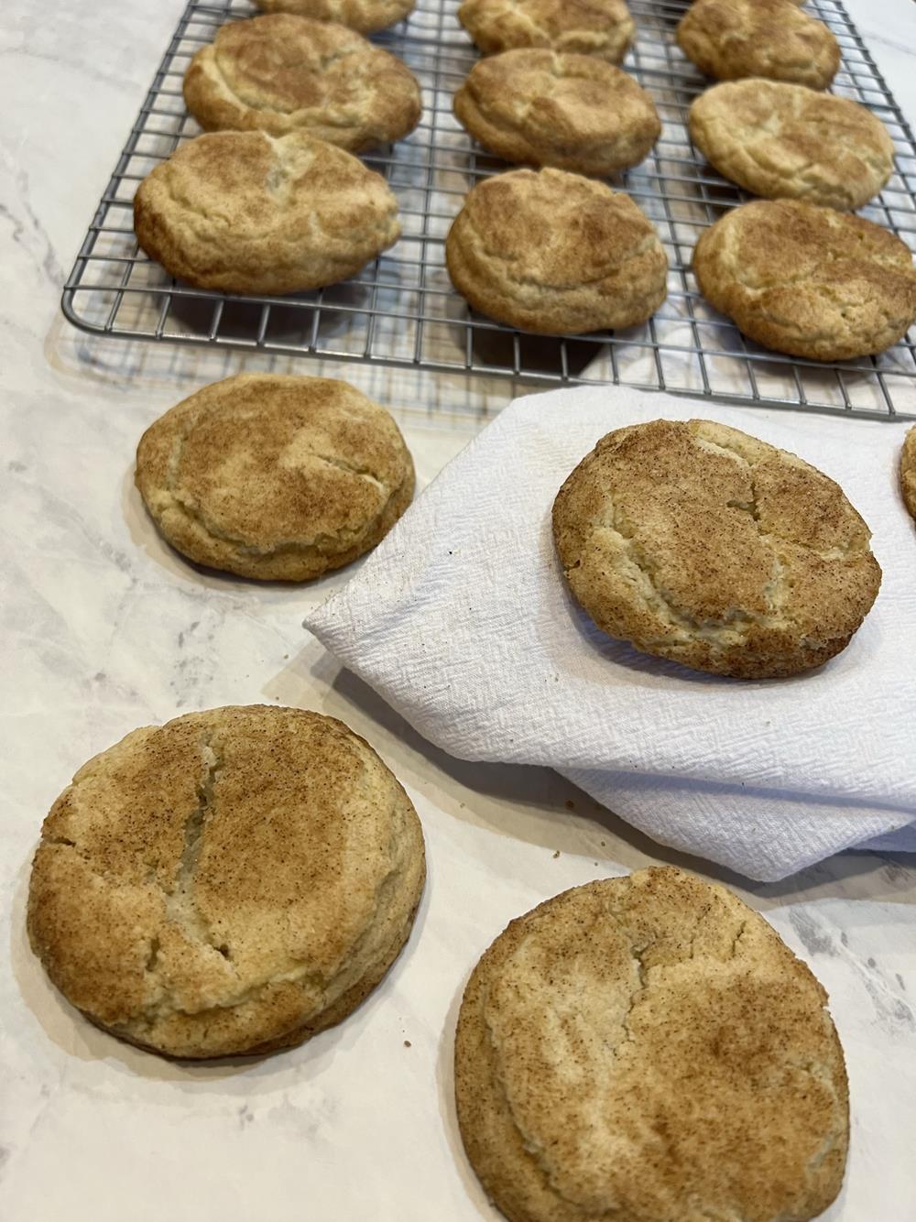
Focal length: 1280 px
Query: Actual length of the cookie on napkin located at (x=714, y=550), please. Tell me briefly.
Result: The longest visible dimension of the cookie on napkin located at (x=714, y=550) is 82mm.
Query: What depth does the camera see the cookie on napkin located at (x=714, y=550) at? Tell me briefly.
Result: The estimated depth of the cookie on napkin located at (x=714, y=550) from the camera is 315mm.
